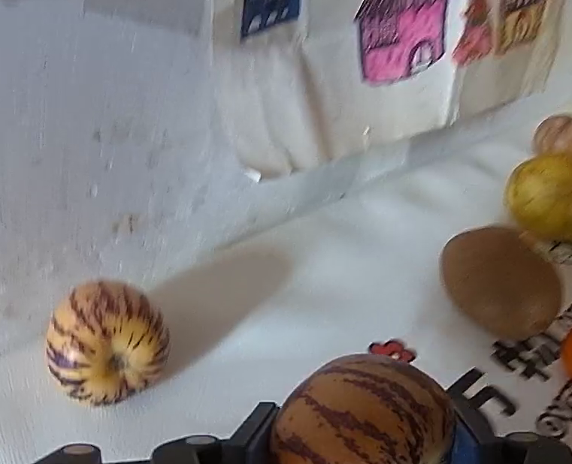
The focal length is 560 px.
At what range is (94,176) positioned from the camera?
0.827ft

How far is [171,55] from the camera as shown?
249mm

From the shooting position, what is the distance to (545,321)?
0.243 meters

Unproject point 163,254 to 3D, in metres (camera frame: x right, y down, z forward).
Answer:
(-0.067, 0.012, 0.300)

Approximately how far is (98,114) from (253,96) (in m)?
0.079

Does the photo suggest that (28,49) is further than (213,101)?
No

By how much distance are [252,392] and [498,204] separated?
22.6 centimetres

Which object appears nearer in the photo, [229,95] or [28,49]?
[28,49]

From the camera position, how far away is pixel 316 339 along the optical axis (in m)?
0.264

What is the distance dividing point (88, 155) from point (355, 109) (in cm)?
15.8

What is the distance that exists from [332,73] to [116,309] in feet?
0.587

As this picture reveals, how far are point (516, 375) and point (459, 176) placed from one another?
188 mm

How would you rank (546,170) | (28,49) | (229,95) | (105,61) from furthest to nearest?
1. (546,170)
2. (229,95)
3. (105,61)
4. (28,49)

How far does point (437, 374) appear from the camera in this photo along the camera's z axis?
24.6 cm

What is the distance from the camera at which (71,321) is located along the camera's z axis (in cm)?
20.7

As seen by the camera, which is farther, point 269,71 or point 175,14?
point 269,71

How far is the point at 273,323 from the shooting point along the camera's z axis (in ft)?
0.888

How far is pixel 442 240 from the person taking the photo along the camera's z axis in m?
0.331

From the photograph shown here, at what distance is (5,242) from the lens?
234mm

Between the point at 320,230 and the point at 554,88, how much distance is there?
0.329 m

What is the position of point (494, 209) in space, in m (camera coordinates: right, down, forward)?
(0.141, -0.017, 0.363)

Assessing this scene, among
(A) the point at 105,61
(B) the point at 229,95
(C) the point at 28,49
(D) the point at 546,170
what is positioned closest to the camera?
(C) the point at 28,49

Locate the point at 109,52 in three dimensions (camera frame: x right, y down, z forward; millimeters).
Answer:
(-79, -79, 228)
